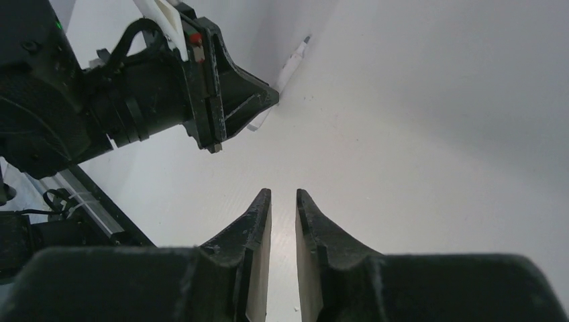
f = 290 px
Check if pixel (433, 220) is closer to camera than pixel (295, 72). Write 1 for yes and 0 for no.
1
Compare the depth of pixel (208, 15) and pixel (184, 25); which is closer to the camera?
pixel (184, 25)
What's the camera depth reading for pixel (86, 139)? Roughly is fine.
about 178 mm
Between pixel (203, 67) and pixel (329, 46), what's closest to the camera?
pixel (203, 67)
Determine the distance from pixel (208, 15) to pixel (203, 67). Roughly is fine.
about 197 mm
